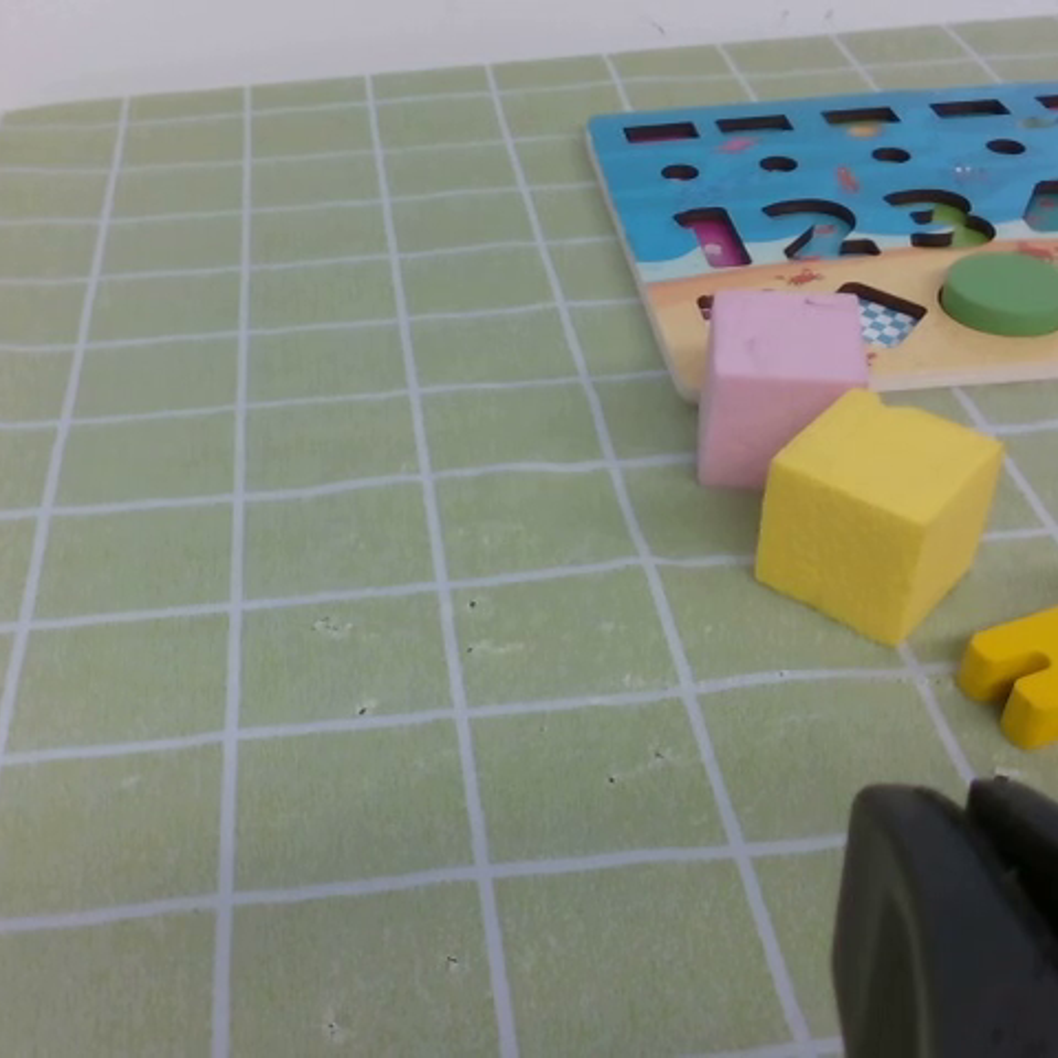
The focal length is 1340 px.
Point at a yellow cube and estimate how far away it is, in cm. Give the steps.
Position in the image: (880, 494)
Edges: (831, 615), (912, 408)
Span in pixels = sqrt((912 - 831)**2 + (615 - 408)**2) = 222 px
True span ~ 5.1 cm
Depth = focal length * true span / span in pixels = 1340 * 5.1 / 222 = 30.8 cm
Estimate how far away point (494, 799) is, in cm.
27.3
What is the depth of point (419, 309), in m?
0.43
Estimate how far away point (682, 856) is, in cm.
26.1
